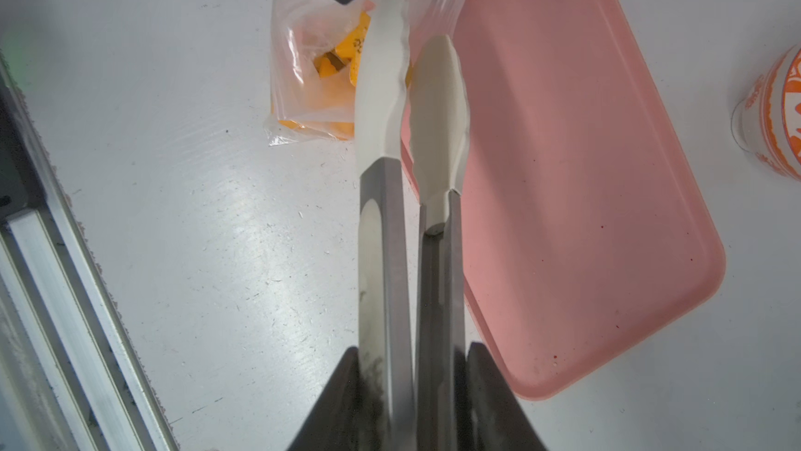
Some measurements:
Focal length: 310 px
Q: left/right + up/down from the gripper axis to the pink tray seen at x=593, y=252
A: 6.8 inches right and 3.2 inches down
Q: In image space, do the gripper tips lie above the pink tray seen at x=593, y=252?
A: no
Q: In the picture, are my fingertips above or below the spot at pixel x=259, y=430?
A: above
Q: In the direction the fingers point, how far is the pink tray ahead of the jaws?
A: about 6.2 inches
